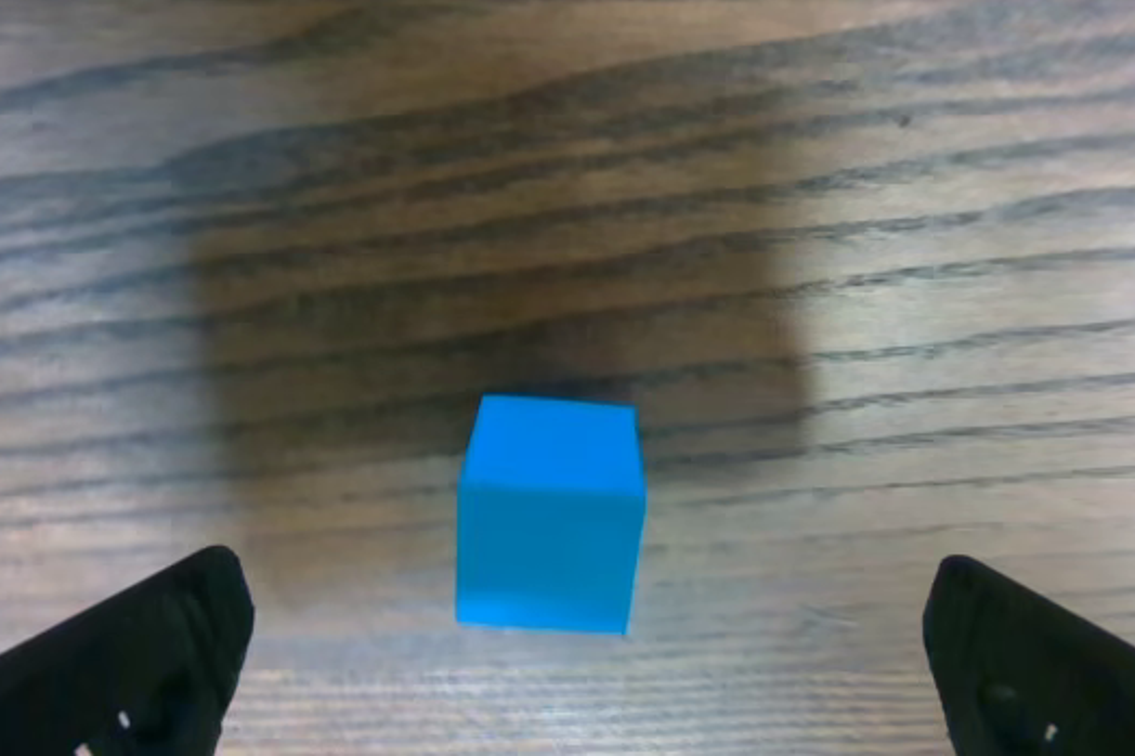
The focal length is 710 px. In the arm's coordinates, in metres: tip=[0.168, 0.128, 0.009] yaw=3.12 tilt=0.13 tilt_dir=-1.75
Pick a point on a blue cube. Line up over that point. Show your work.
Blue cube: at (551, 516)
Spot straight below the gripper: (585, 590)
Error right in the image ≈ -0.005 m
Error up in the image ≈ 0.011 m
Image right, in the arm's axes = (cos(yaw), sin(yaw)) = (cos(3.12), sin(3.12)) = (-1.000, 0.022)
Image up, in the arm's axes = (-sin(yaw), cos(yaw)) = (-0.022, -1.000)
Move = error right × image right + error up × image up = -0.005 × (-1.000, 0.022) + 0.011 × (-0.022, -1.000) = (0.005, -0.011) m
New position = tip + move = (0.168, 0.128) + (0.005, -0.011) = (0.173, 0.117) m
Length of the move = √(0.005² + (-0.011)²) = 0.012 m
Lined up to begin with (within 0.02 m)? 0.012 < 0.02, so yes
